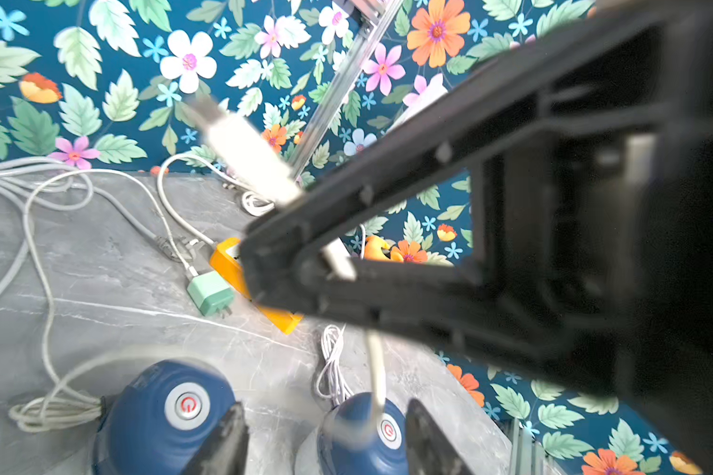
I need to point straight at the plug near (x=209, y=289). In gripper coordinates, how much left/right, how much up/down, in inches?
Go 6.1 inches left and 6.1 inches down.
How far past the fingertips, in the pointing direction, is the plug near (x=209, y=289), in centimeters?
27.2 centimeters along the approach axis.
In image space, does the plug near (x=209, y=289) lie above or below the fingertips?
In the photo, the plug near (x=209, y=289) is above the fingertips.
